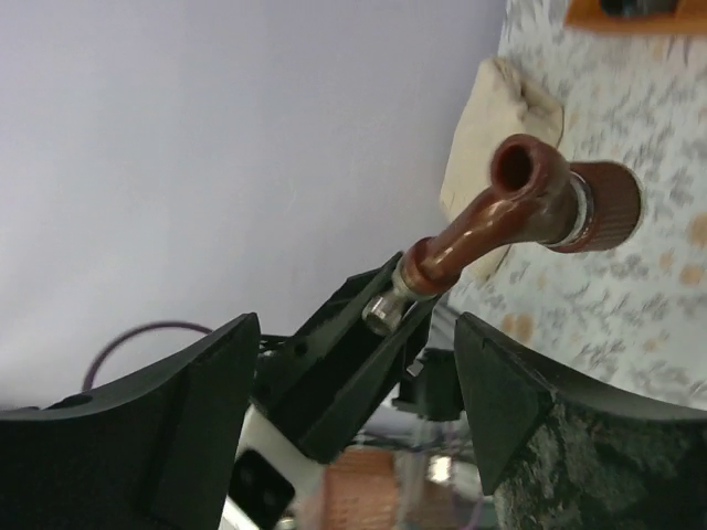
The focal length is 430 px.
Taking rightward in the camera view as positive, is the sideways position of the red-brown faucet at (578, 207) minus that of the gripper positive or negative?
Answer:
positive
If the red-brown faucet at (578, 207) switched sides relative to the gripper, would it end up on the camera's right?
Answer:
no
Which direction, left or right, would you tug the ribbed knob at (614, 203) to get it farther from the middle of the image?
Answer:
right
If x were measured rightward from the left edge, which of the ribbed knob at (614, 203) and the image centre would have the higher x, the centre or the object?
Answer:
the object
